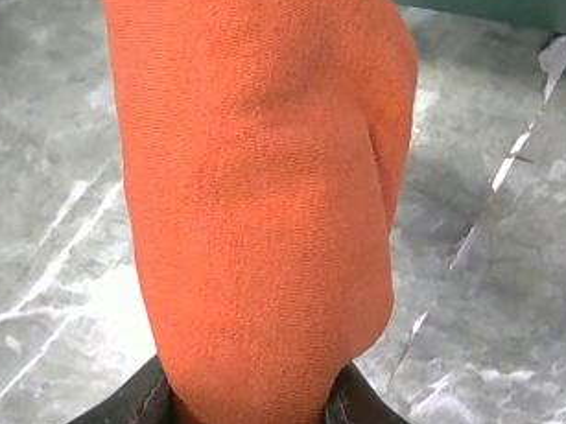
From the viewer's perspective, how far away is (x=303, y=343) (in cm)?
10.8

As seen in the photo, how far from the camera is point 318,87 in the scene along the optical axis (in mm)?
109

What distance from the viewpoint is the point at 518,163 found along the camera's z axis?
262 mm

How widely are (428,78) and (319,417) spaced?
0.607ft

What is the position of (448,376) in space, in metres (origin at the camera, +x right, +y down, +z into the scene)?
(0.062, 0.062, 0.266)

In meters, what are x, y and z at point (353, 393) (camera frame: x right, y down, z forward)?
(0.011, 0.027, 0.108)

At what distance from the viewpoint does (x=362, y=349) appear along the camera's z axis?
11.9cm

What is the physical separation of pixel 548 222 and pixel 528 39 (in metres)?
0.065

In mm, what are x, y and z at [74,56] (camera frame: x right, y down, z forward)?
(-86, -63, 302)

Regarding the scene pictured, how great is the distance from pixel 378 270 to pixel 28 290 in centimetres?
22.7

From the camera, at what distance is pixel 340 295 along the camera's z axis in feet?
0.359

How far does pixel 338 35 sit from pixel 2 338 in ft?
0.822

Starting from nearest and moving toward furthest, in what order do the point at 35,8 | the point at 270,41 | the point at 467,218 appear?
the point at 270,41 < the point at 467,218 < the point at 35,8

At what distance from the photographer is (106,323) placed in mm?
298

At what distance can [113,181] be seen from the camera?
0.298m

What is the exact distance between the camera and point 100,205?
0.299 metres

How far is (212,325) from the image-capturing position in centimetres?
10.7

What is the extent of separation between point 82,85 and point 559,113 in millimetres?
186

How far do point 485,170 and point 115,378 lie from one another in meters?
0.169

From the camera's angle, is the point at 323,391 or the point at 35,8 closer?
the point at 323,391

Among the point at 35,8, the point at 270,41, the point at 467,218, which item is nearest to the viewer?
the point at 270,41

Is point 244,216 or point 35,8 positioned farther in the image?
point 35,8

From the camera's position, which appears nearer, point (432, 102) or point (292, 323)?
point (292, 323)
